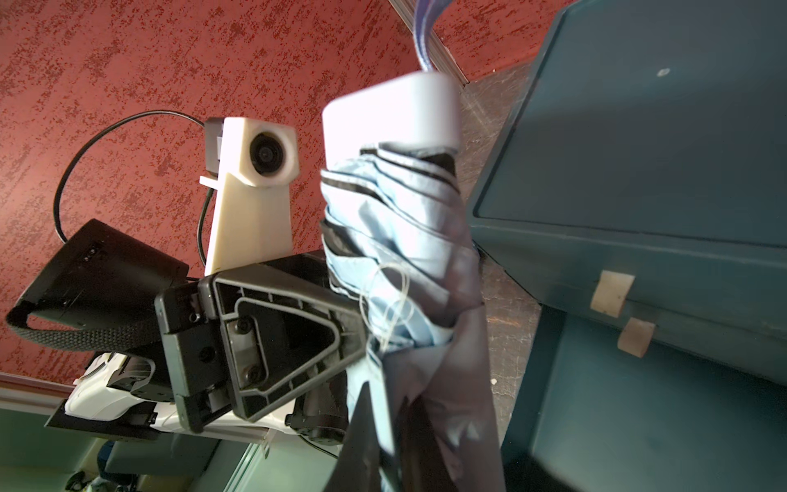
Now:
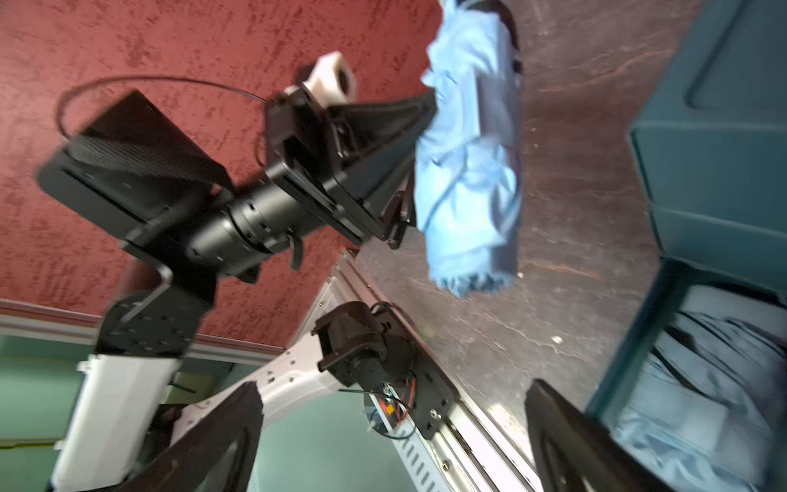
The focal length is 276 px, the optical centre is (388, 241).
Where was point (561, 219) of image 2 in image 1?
[492, 280]
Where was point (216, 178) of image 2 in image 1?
moved
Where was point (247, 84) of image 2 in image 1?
hidden
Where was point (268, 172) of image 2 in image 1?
moved
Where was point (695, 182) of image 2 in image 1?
[503, 253]
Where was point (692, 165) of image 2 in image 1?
[493, 244]
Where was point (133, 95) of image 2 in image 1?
moved
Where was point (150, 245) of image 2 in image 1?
moved
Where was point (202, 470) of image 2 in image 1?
on the gripper
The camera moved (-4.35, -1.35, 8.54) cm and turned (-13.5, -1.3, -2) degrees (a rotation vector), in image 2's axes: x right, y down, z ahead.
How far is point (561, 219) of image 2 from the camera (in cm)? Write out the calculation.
In image 1: (492, 280)
Lens distortion: small
Without the rotation = (492, 280) rotated by (13.5, 1.3, 2) degrees = (498, 218)
Parallax in x = 498 − 561 = -63 px
Pixels from centre = 498 − 388 = 110 px
Depth = (focal length × move right − pixels from centre × move ahead) ÷ parallax = (276 × (-4.35) − 110 × 8.54) ÷ (-63) = (-1200.6 − 939.4) ÷ (-63) = -2140 ÷ (-63) = 34.0 cm
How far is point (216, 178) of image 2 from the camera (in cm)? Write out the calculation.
In image 1: it moved, so can't triangulate
Depth by eye ≈ 18.4 cm
